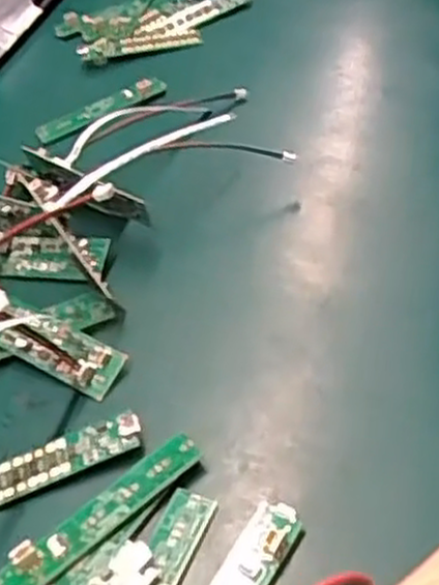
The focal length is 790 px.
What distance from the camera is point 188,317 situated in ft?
1.267

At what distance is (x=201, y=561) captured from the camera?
1.007 feet

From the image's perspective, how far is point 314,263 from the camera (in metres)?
0.391

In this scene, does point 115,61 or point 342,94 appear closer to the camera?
point 342,94

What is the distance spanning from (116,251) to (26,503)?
0.135 metres

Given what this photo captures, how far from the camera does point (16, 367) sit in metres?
0.376

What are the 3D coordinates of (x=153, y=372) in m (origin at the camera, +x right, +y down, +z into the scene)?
(-0.029, 0.035, 0.367)

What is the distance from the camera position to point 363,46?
49.8 centimetres

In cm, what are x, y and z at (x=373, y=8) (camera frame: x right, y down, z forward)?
(10.6, -19.7, 52.6)

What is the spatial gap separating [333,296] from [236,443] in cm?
8.5

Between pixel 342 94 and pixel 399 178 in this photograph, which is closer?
pixel 399 178

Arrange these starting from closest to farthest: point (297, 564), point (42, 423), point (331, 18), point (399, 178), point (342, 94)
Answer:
point (297, 564) → point (42, 423) → point (399, 178) → point (342, 94) → point (331, 18)

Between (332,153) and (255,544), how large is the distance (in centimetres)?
22.1

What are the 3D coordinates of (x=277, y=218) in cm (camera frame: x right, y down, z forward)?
(3.1, -4.0, 42.5)

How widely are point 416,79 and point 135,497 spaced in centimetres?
29.2

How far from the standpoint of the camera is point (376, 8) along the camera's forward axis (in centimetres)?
52.3

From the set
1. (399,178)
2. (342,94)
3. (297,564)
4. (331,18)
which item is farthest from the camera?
(331,18)

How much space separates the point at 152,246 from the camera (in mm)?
420

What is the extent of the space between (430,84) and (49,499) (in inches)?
12.20

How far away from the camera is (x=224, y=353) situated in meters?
0.371

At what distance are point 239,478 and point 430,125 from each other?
234 mm

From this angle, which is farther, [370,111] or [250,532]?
[370,111]

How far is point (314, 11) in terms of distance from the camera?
544 millimetres
